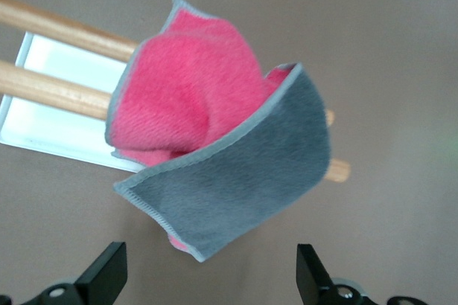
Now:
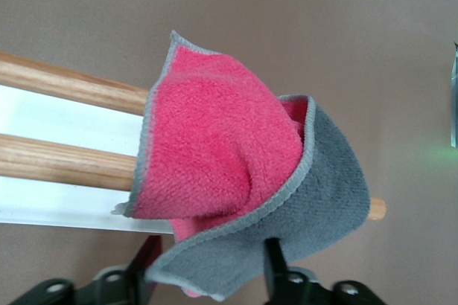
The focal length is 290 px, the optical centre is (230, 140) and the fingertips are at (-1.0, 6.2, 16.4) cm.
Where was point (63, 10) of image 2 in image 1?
out of view
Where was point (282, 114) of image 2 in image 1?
[255, 72]
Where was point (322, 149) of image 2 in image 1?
[288, 107]
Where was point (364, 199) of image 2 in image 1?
[322, 156]
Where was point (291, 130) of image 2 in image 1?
[259, 86]
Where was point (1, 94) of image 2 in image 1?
[36, 44]
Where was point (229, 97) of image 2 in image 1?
[205, 52]
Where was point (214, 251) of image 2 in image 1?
[179, 187]
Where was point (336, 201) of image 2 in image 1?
[290, 152]
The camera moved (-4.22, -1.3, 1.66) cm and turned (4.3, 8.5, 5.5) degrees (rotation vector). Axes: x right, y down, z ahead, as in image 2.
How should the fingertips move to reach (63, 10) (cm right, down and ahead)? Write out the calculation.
Match in image 1: out of view, so can't triangulate
Depth by eye ~ 23.7 cm
Right of the camera ~ -13.9 cm
Down from the camera ~ -10.8 cm
From the fingertips = (right, down, depth) - fingertips = (-13.9, -10.8, 23.7) - (-1.0, 6.2, 16.4) = (-12.9, -17.0, 7.3) cm
Between the fingers? no
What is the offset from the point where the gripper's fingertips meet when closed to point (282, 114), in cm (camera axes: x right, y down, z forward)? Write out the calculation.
Match in image 1: (255, 72)
Lens distortion: small
With the camera's turn undone = (255, 72) rotated by (-4.3, -8.5, -5.5) degrees = (206, 95)
Disparity in x = 206 - 282 = -76 px
Pixels from centre = 206 - 230 = -24 px
Depth = (focal length * move right - pixels from centre * move ahead) / disparity = (290 * (-4.22) - (-24) * 1.66) / (-76) = (-1223.8 - (-39.84)) / (-76) = -1183.96 / (-76) = 15.6 cm
Right of the camera = (x - centre x) * depth / focal length = (282 - 230) * 15.6 / 290 = 2.8 cm
Down from the camera = (y - centre y) * depth / focal length = (114 - 140) * 15.6 / 290 = -1.4 cm
From the fingertips = (right, down, depth) - fingertips = (2.8, -1.4, 15.6) - (-1.0, 6.2, 16.4) = (3.8, -7.6, -0.8) cm
Between the fingers? no
